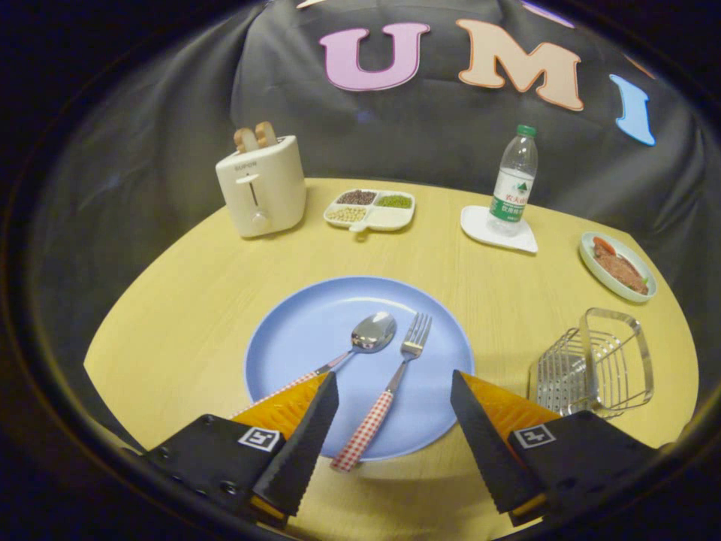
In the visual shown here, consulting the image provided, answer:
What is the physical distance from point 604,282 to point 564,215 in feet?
1.01

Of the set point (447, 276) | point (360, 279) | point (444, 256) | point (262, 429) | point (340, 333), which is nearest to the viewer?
point (262, 429)

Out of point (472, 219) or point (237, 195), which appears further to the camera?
point (472, 219)

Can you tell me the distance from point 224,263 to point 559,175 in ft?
2.62

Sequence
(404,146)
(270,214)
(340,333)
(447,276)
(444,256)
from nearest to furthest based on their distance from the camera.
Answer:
(340,333), (447,276), (444,256), (270,214), (404,146)

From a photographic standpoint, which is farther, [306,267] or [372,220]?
[372,220]

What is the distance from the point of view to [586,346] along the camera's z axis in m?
0.11

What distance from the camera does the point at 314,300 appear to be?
27.0 centimetres

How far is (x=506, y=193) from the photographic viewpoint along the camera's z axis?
335mm

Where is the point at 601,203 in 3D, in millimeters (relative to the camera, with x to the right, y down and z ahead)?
(671, -240, 416)

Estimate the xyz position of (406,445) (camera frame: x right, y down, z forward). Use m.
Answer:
(0.028, 0.153, 0.140)

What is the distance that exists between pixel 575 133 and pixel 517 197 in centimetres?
38.3

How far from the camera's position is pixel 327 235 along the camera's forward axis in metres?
0.41

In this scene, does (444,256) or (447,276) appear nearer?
(447,276)

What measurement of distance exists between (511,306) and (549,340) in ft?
0.23

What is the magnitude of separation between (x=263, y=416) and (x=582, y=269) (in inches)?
19.09

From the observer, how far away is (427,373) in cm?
20.3

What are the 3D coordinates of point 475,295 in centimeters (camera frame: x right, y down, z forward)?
(14.3, 3.6, 28.1)

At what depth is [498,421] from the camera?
73 mm

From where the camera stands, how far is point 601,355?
0.17 meters

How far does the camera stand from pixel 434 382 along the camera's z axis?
194mm

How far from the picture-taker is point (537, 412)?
72mm

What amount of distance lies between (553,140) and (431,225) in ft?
1.47
